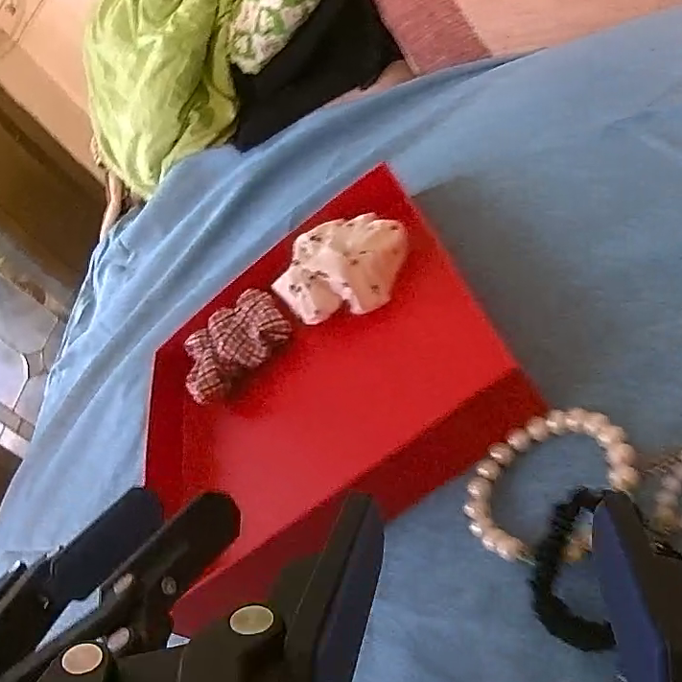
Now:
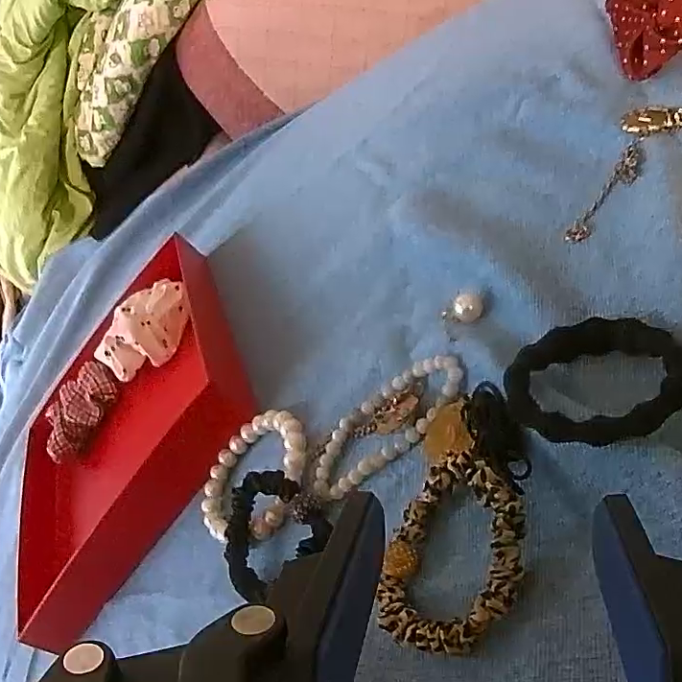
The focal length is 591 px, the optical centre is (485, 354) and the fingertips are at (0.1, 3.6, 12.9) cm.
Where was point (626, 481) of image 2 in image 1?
out of view
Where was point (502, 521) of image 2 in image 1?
out of view
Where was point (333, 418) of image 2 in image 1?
[675, 435]
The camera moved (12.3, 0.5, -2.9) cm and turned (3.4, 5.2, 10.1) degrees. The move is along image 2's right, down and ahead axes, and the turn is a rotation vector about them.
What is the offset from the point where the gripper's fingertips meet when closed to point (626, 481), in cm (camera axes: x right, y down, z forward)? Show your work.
Match in image 1: out of view, so can't triangulate
Depth by eye ≈ 15.4 cm
Right of the camera ≈ 3.8 cm
Down from the camera ≈ 3.4 cm
Offset = (right, down, depth) − fingertips = (3.8, 3.4, 15.4) − (0.1, 3.6, 12.9) = (3.7, -0.2, 2.5) cm
Would closing now pinch that exact spot? no
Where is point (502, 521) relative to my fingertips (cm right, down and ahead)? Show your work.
Match in image 1: out of view, so can't triangulate
Depth by eye ≈ 16.5 cm
Right of the camera = (x − centre x) × depth / focal length = (502 − 485) × 16.5 / 591 = 0.5 cm
Down from the camera = (y − centre y) × depth / focal length = (521 − 354) × 16.5 / 591 = 4.7 cm
Offset = (right, down, depth) − fingertips = (0.5, 4.7, 16.5) − (0.1, 3.6, 12.9) = (0.4, 1.1, 3.6) cm
Would closing now pinch that exact spot? no
